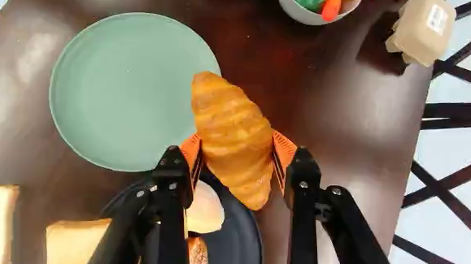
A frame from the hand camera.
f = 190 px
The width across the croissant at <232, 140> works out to 6.3 cm.
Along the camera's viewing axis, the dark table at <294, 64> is 38.0 cm out.
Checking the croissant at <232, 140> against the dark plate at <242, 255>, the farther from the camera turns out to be the dark plate.
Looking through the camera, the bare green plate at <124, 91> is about 32.3 cm away.
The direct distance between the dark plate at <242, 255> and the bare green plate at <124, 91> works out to 32.7 cm.
